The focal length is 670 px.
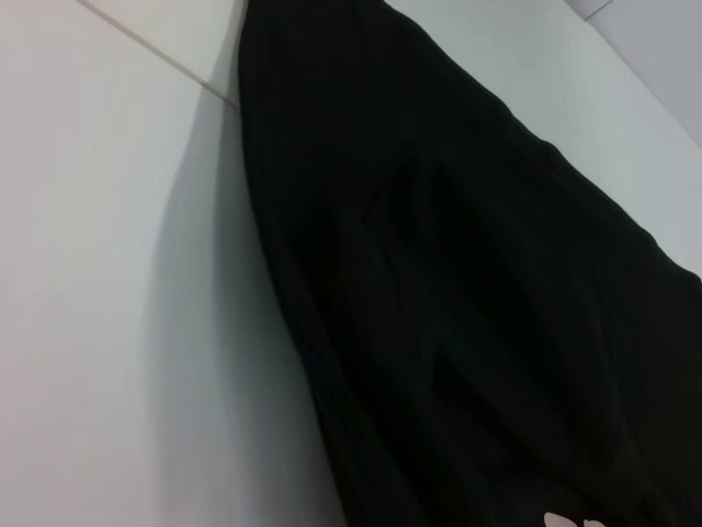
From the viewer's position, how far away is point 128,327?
204 mm

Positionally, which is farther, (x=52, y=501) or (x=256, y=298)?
(x=256, y=298)

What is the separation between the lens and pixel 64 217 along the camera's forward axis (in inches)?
8.12

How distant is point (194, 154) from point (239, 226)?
0.108 feet

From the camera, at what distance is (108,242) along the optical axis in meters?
0.213

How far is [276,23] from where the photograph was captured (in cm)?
33.7

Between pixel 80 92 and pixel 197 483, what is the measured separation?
13.8 cm

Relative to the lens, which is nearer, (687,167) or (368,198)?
(368,198)

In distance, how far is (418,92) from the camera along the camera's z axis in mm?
416

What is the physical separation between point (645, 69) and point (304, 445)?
878 millimetres

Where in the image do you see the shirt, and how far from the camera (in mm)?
(461, 309), 331 mm

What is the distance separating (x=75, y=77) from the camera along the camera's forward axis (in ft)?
0.772

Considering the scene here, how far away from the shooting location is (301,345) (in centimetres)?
24.6

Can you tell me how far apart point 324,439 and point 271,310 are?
5.1cm

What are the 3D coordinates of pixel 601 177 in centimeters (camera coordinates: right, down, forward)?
(23.3, -8.1, 60.7)

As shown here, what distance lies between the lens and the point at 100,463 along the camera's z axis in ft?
0.588

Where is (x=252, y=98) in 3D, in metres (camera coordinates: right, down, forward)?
(-0.040, -0.075, 0.296)

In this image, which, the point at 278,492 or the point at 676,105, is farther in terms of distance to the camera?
the point at 676,105
